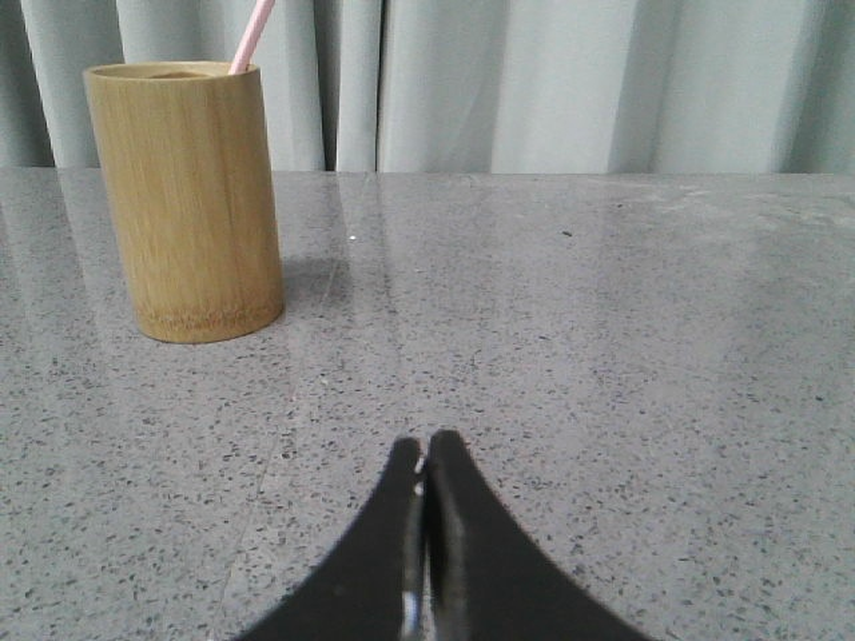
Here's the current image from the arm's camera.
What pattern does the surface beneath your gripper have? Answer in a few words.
Grey with fine dark speckles
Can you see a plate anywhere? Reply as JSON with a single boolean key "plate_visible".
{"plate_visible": false}
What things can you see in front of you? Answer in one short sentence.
I can see a bamboo cup with a thin pink stick in it, a tabletop, a pale curtain behind, and my dark gripper.
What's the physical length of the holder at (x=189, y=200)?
14.3 cm
